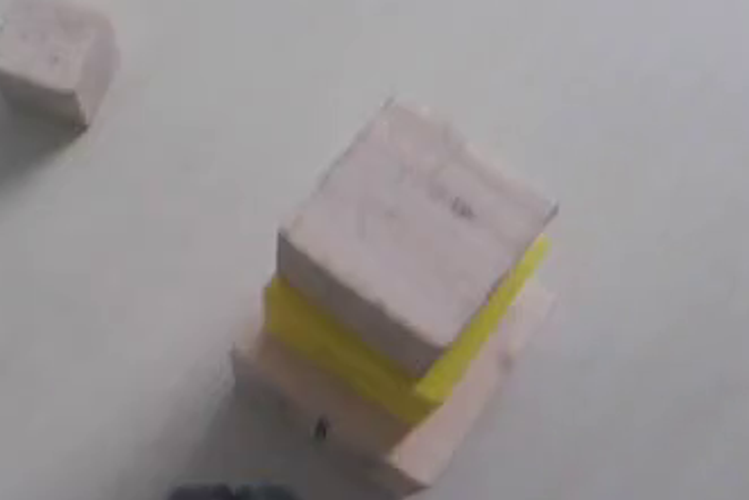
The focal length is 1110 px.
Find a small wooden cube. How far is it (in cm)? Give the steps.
Pixel: (57, 53)
Endpoints: (36, 110), (71, 3)
Apparent size = √((71 − 36)² + (110 − 3)²) = 113 px
Real size ≈ 4.7 cm
Depth = focal length × real size ÷ apparent size = 1110 × 4.7 ÷ 113 = 46.2 cm
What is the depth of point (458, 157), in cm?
27.6
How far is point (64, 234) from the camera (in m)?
0.47
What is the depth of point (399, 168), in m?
0.28
